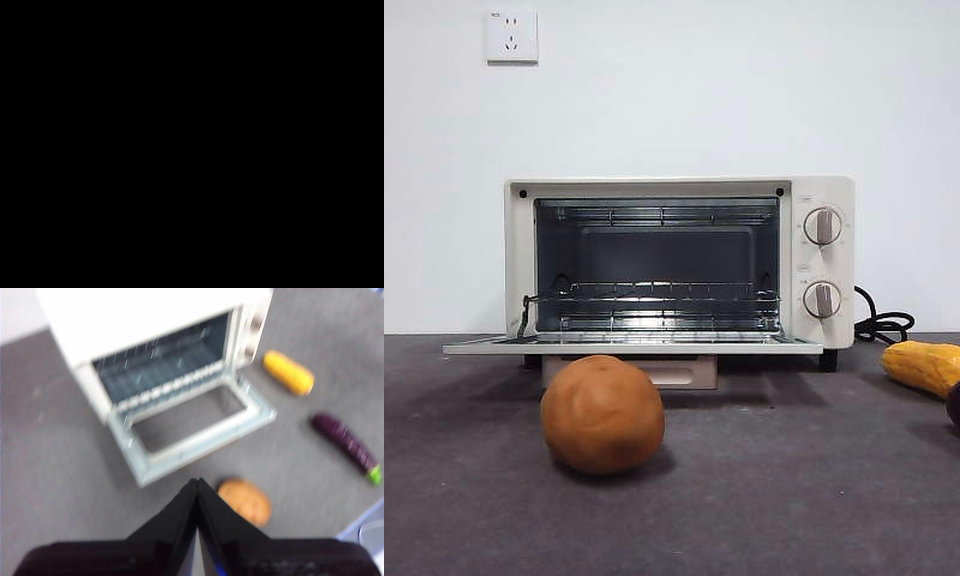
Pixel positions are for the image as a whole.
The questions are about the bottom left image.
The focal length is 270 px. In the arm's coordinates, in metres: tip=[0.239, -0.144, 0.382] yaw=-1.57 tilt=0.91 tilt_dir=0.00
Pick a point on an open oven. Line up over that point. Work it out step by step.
Open oven: at (151, 324)
Where the gripper would land: (198, 572)
Offset right in the picture ≈ -0.070 m
Offset up in the picture ≈ 0.328 m
Picture right, in the arm's axes = (cos(yaw), sin(yaw)) = (cos(-1.57), sin(-1.57)) = (0.001, -1.000)
Picture up, in the arm's axes = (-sin(yaw), cos(yaw)) = (1.000, 0.001)
Move = offset right × picture right + offset up × picture up = -0.070 × (0.001, -1.000) + 0.328 × (1.000, 0.001) = (0.328, 0.070) m
Goal = tip + move = (0.239, -0.144) + (0.328, 0.070) = (0.567, -0.074) m
Distance to move = √(0.328² + 0.070²) = 0.335 m
Lined up before the move (within 0.02 m)? 0.335 ≥ 0.02, so no
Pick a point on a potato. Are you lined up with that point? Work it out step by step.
Potato: at (245, 500)
Where the gripper would land: (198, 572)
Offset right in the picture ≈ 0.080 m
Offset up in the picture ≈ 0.102 m
Picture right, in the arm's axes = (cos(yaw), sin(yaw)) = (cos(-1.57), sin(-1.57)) = (0.001, -1.000)
Picture up, in the arm's axes = (-sin(yaw), cos(yaw)) = (1.000, 0.001)
Move = offset right × picture right + offset up × picture up = 0.080 × (0.001, -1.000) + 0.102 × (1.000, 0.001) = (0.102, -0.080) m
Goal = tip + move = (0.239, -0.144) + (0.102, -0.080) = (0.341, -0.224) m
Distance to move = √(0.102² + (-0.080)²) = 0.130 m
Lined up (within 0.02 m)? 0.130 ≥ 0.02, so no
